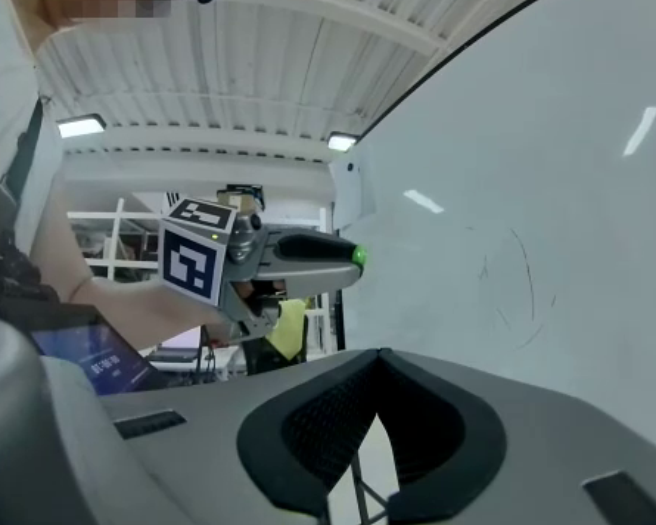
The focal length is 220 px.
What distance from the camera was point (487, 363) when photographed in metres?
0.32

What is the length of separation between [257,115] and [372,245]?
2.19m

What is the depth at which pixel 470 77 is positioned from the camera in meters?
0.32

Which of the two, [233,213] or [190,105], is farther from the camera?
[190,105]

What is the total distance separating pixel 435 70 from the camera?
398 mm

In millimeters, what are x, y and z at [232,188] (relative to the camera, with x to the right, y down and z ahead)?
(-978, -714, 2151)

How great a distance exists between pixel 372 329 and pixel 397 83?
2.04 metres

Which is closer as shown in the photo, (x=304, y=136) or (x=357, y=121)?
(x=357, y=121)

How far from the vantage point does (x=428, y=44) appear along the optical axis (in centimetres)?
98.7

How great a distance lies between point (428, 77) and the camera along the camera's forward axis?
1.384 ft

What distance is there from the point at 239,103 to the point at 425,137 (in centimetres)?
218.6

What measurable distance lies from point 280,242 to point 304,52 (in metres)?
1.91

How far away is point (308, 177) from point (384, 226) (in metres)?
2.52

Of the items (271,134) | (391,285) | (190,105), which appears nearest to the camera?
(391,285)

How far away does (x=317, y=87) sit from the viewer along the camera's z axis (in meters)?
1.67

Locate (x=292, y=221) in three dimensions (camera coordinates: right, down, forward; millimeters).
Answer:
(-363, -403, 2260)

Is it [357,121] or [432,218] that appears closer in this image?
[432,218]

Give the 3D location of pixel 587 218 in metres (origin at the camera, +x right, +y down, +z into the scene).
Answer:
(0.347, -0.050, 0.171)

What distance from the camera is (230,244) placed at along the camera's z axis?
213 millimetres

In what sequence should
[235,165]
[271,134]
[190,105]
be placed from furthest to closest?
[235,165] > [271,134] > [190,105]

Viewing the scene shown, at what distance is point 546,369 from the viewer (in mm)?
226

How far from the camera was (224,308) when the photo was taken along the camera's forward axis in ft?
0.68

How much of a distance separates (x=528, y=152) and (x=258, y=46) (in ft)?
6.51
